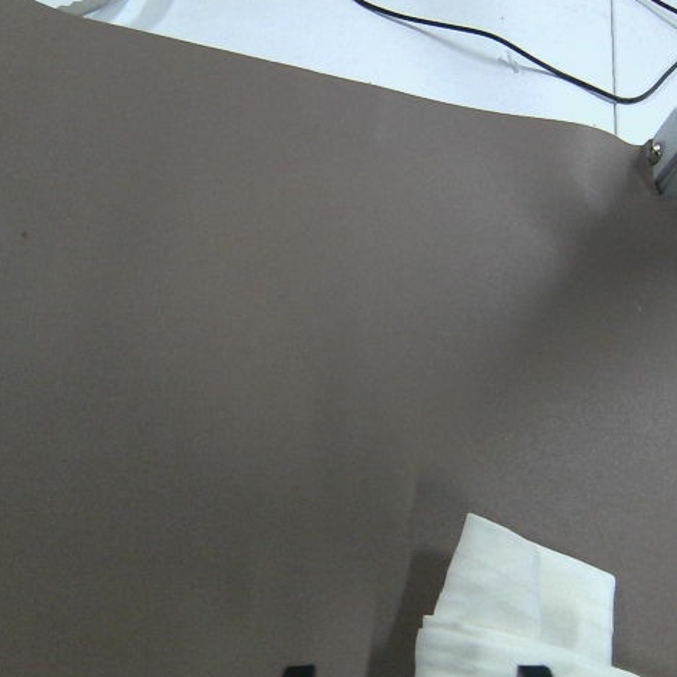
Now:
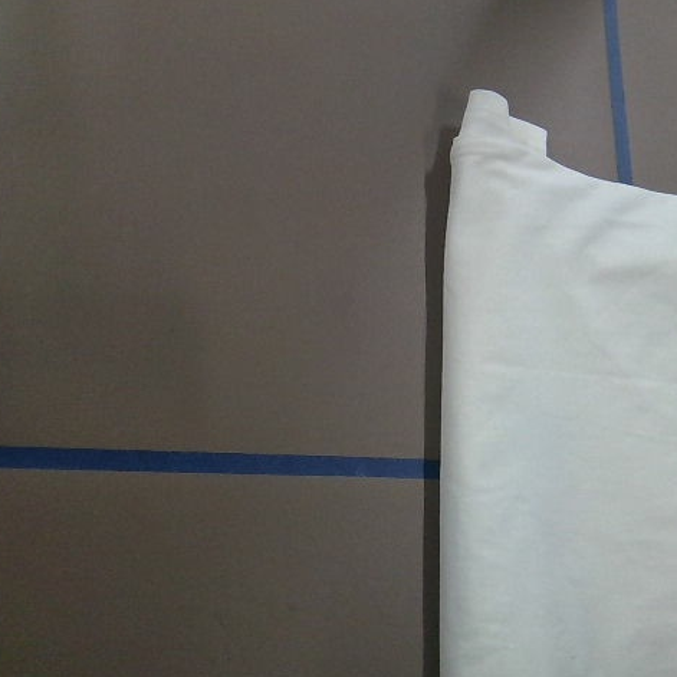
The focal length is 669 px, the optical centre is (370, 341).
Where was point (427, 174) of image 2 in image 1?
[372, 654]
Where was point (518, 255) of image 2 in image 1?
out of view
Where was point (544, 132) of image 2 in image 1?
[608, 580]
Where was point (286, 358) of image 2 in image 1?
out of view
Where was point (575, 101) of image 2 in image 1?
[669, 508]
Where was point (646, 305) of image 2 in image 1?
out of view
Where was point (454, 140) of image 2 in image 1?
[430, 598]
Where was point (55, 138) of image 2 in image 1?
out of view
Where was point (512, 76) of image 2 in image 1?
[556, 455]
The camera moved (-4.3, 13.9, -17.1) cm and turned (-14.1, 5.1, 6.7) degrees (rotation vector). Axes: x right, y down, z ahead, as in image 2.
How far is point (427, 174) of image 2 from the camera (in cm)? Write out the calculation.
In image 1: (372, 654)
Lens distortion: small
With the camera's turn undone = (372, 654) rotated by (14.1, -5.1, -6.7) degrees = (339, 472)
Parallax in y = 472 - 174 = 298 px
Pixels from centre = 472 - 341 = 131 px
Depth = (focal length * move down - pixels from centre * move ahead) / parallax = (669 * 13.9 - 131 * (-17.1)) / 298 = (9299.1 - (-2240.1)) / 298 = 11539.2 / 298 = 38.7 cm
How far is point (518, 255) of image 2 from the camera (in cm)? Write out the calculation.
In image 1: out of view, so can't triangulate
Depth by eye: about 38.3 cm
